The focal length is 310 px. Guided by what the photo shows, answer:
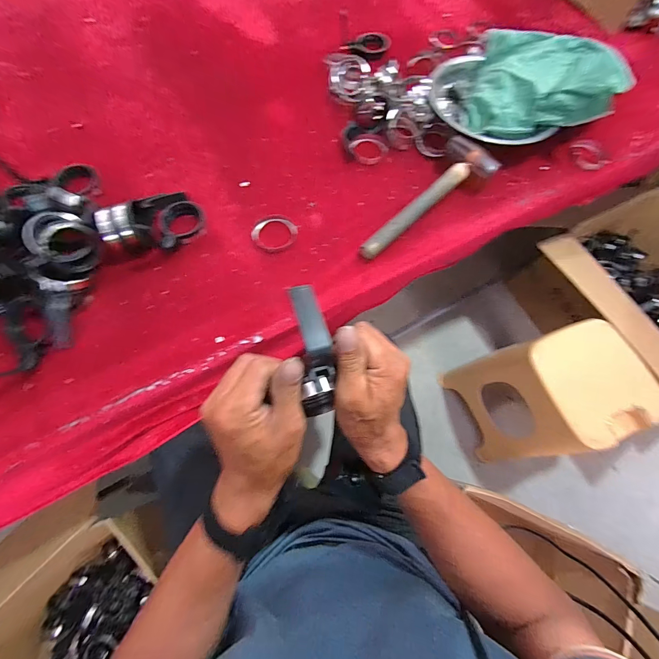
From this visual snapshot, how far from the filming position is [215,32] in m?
0.733

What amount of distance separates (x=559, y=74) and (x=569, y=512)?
131.2cm

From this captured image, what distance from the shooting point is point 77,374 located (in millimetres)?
441

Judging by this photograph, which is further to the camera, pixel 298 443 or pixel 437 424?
pixel 437 424

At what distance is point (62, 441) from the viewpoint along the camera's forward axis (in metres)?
0.408

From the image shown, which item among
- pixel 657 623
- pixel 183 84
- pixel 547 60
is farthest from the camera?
pixel 657 623

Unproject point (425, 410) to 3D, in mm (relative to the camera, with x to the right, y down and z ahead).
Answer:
(361, 304, 1152)

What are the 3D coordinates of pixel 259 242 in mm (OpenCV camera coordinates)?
(-122, -152, 531)

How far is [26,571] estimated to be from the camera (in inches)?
24.44

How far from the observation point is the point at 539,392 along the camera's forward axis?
82.0cm

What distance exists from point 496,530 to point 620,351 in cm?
78.0

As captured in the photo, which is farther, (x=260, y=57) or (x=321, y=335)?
(x=260, y=57)

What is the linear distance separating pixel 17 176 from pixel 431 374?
4.060 ft

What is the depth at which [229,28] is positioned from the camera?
73.6 centimetres

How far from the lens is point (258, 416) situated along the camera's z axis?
247 mm

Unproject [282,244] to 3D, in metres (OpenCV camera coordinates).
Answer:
(-0.081, -0.149, 0.535)

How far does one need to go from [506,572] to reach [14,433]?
605 mm

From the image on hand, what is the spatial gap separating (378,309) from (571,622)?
3.679 feet

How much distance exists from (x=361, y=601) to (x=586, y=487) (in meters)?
1.216

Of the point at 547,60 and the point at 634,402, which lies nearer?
the point at 547,60

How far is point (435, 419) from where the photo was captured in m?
1.150

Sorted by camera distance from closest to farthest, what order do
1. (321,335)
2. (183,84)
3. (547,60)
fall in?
1. (321,335)
2. (547,60)
3. (183,84)

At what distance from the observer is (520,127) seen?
59.1 cm
